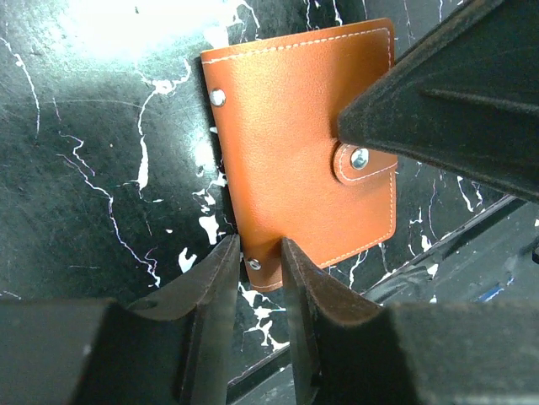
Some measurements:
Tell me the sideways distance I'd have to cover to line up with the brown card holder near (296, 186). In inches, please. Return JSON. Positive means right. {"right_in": 0.6}
